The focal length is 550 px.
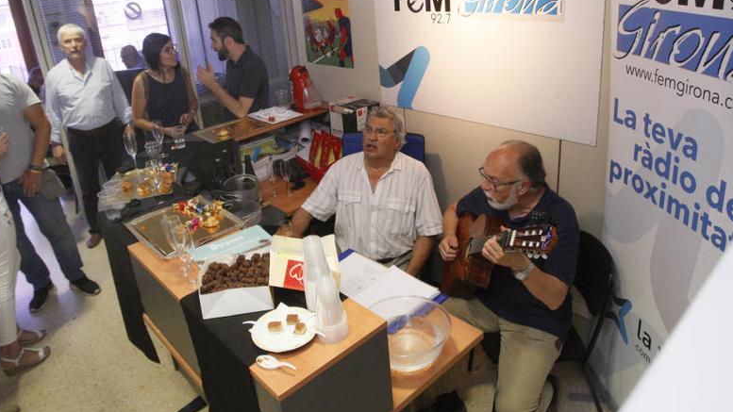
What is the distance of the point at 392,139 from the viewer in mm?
2836

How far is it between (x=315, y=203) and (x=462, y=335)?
4.33ft

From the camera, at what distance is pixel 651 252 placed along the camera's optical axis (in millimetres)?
2098

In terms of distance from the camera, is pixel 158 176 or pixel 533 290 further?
pixel 158 176

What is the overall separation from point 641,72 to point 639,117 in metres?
0.17

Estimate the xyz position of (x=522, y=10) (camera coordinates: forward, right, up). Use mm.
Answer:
(2672, 760, 954)

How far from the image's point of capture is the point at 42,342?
3364mm

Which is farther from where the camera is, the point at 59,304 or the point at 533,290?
the point at 59,304

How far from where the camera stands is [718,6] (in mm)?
1569

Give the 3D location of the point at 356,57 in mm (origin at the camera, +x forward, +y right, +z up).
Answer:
(3870, -75, 1060)

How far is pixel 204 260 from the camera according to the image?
191cm

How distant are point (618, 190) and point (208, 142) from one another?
2281 mm

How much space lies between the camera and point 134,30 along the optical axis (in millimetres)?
4696

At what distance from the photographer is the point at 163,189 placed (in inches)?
106

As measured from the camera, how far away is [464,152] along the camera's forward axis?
330 cm

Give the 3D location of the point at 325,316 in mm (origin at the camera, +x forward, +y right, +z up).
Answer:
(1452, -108, -292)

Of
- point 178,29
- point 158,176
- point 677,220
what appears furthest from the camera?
point 178,29

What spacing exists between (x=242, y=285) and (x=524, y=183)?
4.21 ft

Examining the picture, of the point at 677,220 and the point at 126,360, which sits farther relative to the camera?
the point at 126,360

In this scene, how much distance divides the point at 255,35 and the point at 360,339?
4.08 m

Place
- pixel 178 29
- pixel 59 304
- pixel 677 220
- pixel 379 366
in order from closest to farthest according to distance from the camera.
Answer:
pixel 379 366, pixel 677 220, pixel 59 304, pixel 178 29

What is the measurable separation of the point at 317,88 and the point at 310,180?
3.28 feet

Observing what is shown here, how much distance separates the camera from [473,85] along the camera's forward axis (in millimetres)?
3087
